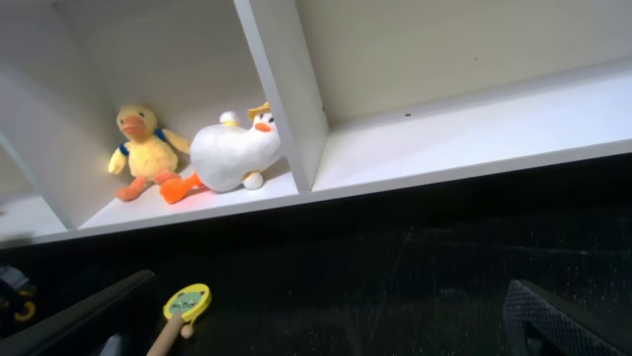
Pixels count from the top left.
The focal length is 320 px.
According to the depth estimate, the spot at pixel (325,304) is 12.0 in from the camera.
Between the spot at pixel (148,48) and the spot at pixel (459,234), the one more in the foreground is the spot at pixel (459,234).
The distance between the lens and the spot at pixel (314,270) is 13.7 in.
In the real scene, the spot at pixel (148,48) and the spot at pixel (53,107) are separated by 5.4 in, point to point.
